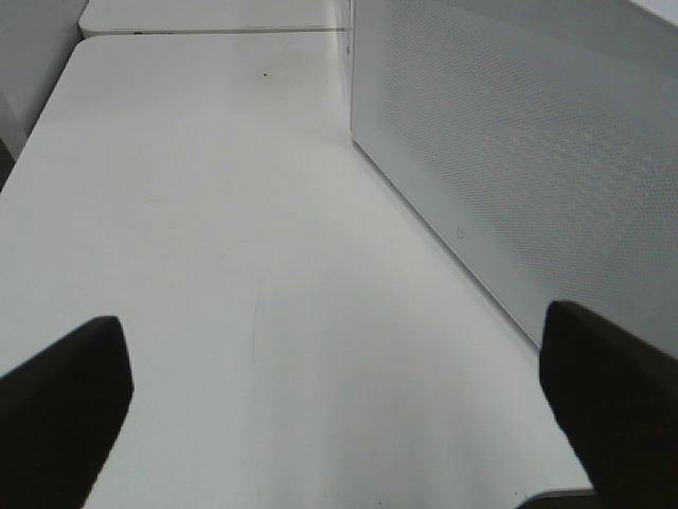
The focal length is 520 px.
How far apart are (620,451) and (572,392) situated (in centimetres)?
1.7

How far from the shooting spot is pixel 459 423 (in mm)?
367

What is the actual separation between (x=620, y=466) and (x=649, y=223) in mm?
211

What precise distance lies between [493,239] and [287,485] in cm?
22.5

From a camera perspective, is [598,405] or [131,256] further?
[131,256]

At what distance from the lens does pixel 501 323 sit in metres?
0.419

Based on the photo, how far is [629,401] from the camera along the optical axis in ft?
0.298

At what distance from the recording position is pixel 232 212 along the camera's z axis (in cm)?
49.8

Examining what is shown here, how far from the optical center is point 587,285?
1.065ft

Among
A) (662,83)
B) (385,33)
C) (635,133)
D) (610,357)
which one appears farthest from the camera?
(385,33)

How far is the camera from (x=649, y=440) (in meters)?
0.086

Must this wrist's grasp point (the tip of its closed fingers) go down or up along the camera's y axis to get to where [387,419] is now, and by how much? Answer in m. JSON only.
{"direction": "down", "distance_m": 0.100}

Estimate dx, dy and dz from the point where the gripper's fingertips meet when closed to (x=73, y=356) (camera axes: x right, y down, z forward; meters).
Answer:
(-0.049, -0.008, -0.022)

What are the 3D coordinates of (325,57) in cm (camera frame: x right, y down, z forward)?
(-1.5, -22.3, 67.5)

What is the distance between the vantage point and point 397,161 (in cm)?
48.6

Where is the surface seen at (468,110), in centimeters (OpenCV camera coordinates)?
(9.2, -8.4, 36.7)

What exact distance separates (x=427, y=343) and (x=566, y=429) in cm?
29.8

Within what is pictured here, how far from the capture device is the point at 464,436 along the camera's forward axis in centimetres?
36.1

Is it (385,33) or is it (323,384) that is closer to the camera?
(323,384)

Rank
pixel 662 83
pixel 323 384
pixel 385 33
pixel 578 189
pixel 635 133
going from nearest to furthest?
pixel 662 83 → pixel 635 133 → pixel 578 189 → pixel 323 384 → pixel 385 33

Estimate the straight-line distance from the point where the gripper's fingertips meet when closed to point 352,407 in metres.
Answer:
0.270

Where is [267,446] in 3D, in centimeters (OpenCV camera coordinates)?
(-4.7, 14.6, 35.6)

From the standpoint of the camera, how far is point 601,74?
0.865ft

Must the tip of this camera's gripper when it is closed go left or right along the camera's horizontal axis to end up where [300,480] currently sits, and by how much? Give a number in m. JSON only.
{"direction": "left", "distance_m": 0.024}

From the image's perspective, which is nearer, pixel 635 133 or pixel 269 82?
pixel 635 133

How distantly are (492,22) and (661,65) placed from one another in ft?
0.364

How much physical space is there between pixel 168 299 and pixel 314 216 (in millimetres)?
150
